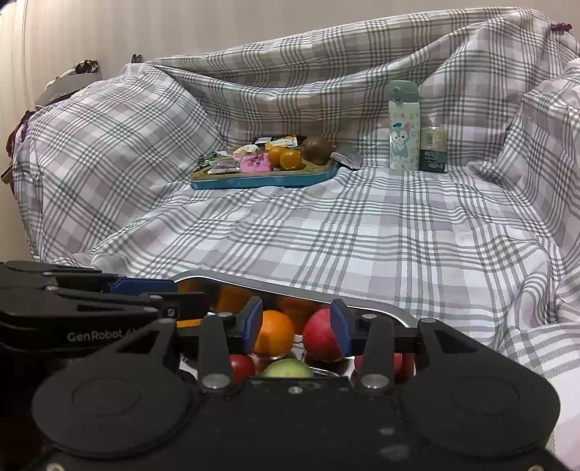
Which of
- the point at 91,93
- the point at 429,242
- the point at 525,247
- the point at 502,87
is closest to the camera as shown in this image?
the point at 525,247

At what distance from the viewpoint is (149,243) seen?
0.341 metres

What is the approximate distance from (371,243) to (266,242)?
0.127m

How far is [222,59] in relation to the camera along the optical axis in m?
0.546

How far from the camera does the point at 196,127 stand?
0.620m

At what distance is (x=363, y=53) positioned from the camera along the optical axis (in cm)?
48.3

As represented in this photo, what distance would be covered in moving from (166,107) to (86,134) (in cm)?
22.1

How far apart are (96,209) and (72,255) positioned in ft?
0.337

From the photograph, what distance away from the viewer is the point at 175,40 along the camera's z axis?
1.904ft

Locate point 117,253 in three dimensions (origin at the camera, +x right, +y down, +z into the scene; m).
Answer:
(-0.242, 0.021, 0.305)

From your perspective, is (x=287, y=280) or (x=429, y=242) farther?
(x=429, y=242)

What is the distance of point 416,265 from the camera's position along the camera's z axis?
0.846 feet

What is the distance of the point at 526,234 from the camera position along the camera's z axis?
259mm

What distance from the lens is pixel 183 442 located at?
0.118ft

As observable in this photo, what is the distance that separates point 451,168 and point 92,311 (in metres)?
0.605

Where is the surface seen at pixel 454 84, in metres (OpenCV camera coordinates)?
(0.312, -0.306, 0.411)

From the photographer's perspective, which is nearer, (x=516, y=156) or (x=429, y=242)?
(x=429, y=242)
